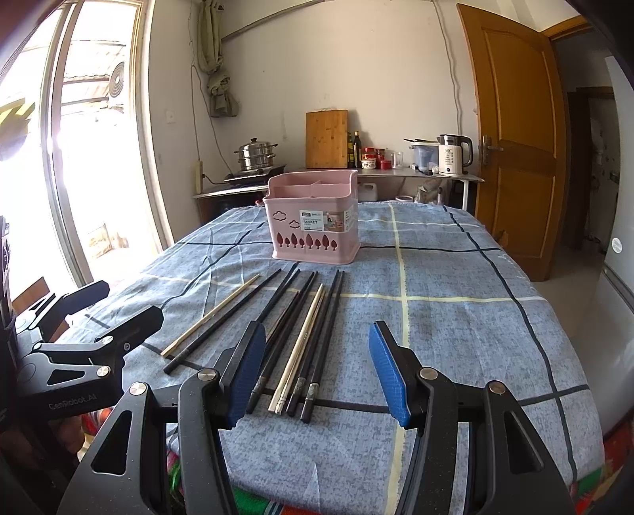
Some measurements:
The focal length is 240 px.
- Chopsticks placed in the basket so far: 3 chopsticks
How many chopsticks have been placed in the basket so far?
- So far, 3 chopsticks have been placed in the basket.
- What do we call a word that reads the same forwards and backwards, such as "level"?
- A palindrome
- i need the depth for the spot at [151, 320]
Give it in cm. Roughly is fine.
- 13 centimetres
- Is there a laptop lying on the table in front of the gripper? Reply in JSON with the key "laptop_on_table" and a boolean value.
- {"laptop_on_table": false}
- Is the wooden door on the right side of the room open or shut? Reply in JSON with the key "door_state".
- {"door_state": "open"}
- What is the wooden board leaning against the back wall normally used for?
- It is normally used as a surface for cutting and chopping food.
